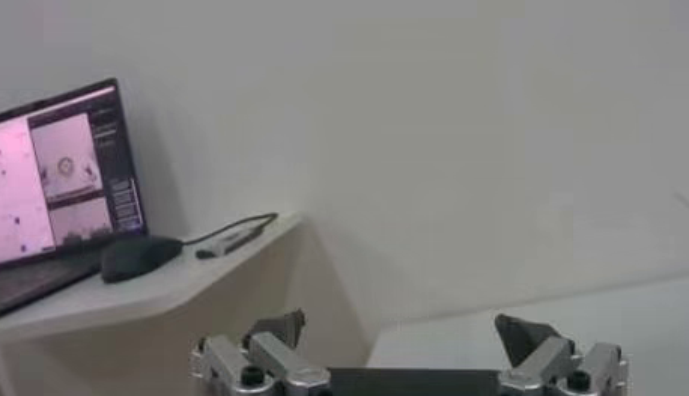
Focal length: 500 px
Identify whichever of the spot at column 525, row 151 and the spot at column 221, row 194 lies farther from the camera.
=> the spot at column 221, row 194
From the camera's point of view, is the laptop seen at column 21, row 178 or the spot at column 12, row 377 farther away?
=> the spot at column 12, row 377
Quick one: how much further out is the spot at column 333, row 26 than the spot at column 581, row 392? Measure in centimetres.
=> around 56.7 cm
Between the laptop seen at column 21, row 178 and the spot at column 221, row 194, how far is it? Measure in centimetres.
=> around 32.1 cm
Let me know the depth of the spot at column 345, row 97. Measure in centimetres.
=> around 72.0 cm
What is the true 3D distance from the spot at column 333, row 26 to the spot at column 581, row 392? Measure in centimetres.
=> around 64.7 cm
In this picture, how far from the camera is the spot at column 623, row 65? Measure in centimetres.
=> around 61.1 cm
